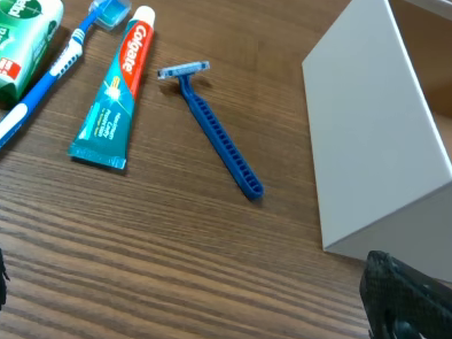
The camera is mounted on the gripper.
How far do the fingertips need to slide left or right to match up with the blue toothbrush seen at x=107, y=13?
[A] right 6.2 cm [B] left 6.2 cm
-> B
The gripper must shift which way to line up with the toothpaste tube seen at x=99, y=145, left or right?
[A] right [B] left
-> B
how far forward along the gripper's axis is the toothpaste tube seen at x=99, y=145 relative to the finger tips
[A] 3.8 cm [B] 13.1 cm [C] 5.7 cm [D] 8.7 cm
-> B
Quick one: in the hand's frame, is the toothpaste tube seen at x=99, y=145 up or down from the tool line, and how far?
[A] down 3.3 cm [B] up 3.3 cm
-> A
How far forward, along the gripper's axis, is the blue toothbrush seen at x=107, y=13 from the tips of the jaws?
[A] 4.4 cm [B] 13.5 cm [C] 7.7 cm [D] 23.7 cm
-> D
